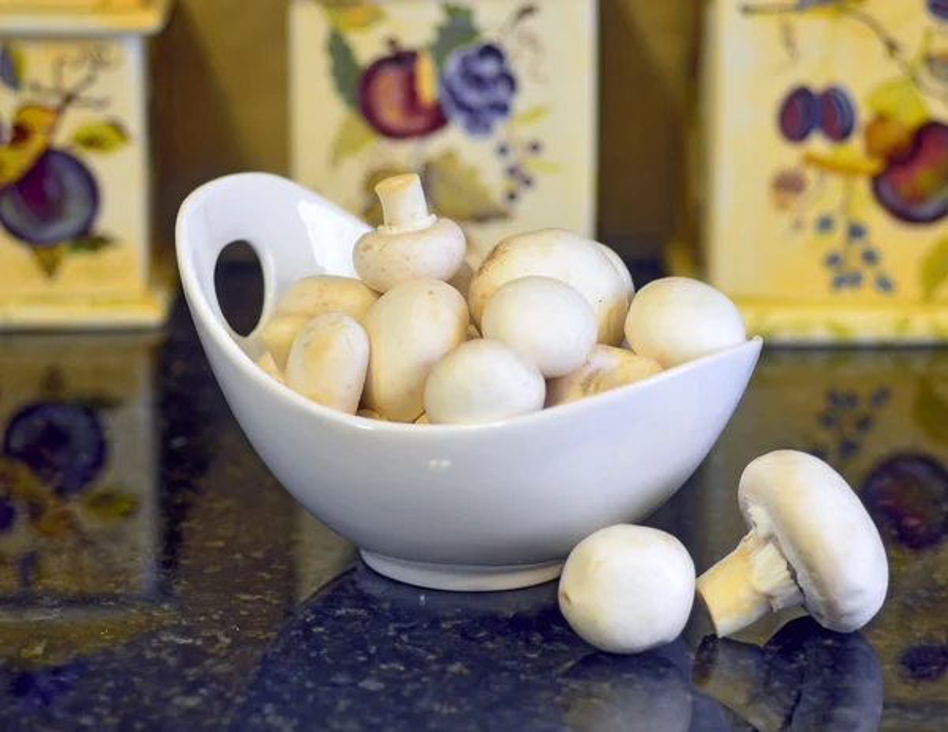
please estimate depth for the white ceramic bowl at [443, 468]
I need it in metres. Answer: 0.701m
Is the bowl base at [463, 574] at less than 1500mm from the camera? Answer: yes
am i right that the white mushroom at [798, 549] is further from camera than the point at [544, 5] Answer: no
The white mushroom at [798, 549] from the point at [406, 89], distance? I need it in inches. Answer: 18.4in
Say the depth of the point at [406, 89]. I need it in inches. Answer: 43.9in
